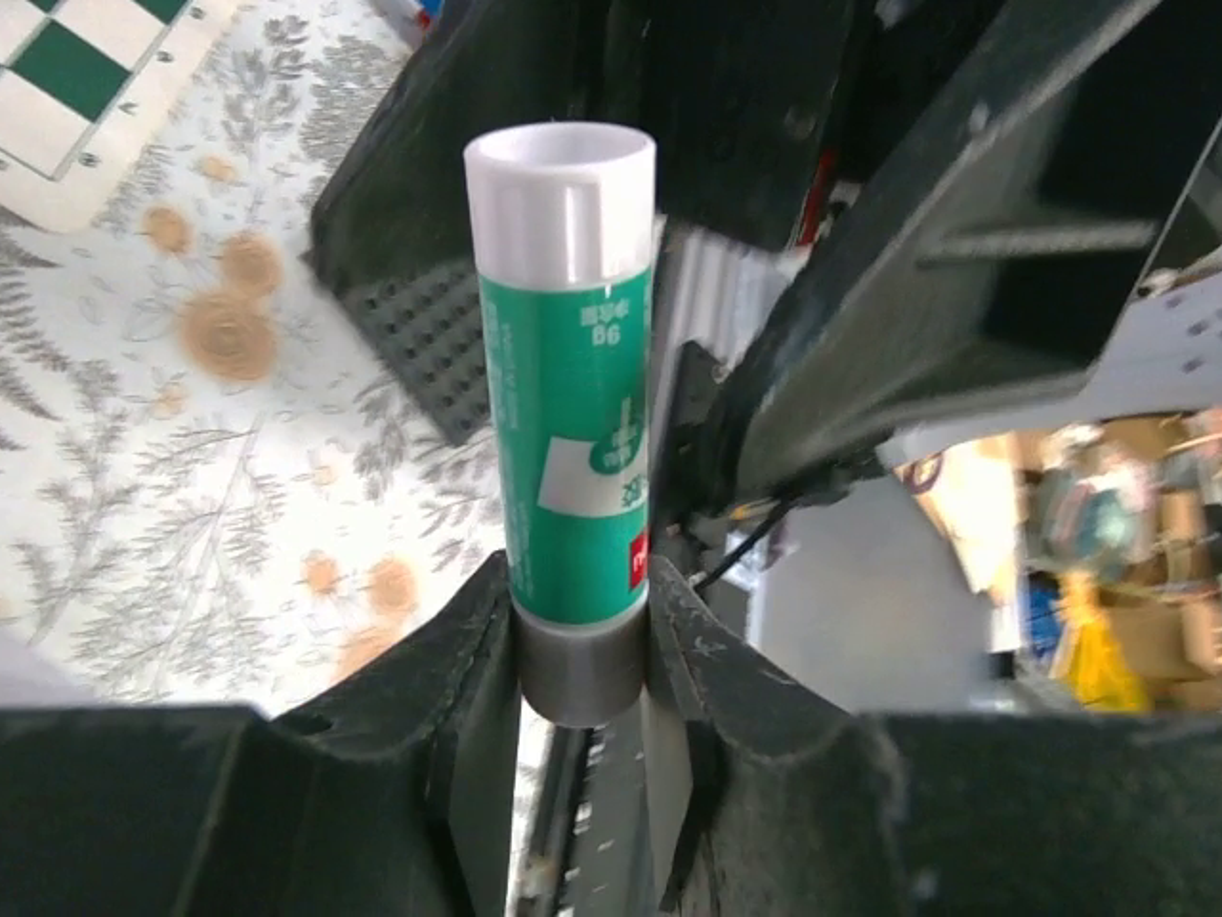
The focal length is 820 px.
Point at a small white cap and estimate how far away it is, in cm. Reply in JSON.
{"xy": [564, 172], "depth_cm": 7.8}
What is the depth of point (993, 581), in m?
0.87
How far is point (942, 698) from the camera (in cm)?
75.0
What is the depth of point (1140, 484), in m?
3.15
